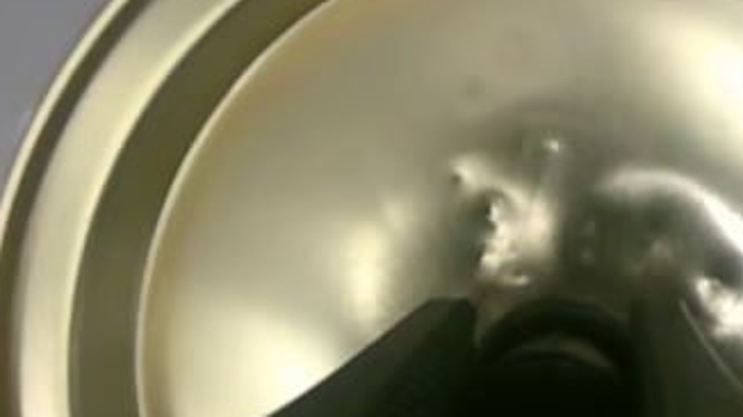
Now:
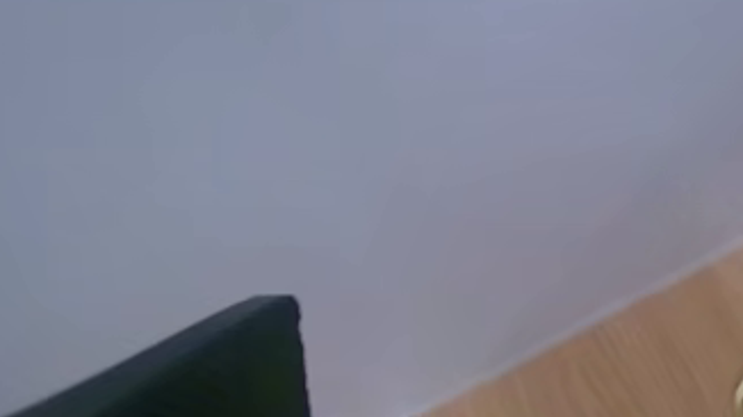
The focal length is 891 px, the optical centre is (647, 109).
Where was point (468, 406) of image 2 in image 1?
hidden
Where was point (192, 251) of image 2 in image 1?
out of view
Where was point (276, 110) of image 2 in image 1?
out of view
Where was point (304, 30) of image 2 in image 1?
out of view
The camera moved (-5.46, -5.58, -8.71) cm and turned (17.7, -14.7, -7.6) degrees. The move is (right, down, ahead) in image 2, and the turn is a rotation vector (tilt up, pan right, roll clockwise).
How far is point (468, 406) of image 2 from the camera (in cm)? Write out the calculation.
Same point in image 1: hidden, so can't triangulate
Depth by eye: about 51.1 cm
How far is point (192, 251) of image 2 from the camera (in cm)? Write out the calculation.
Same point in image 1: out of view, so can't triangulate
Depth by eye: about 32.8 cm
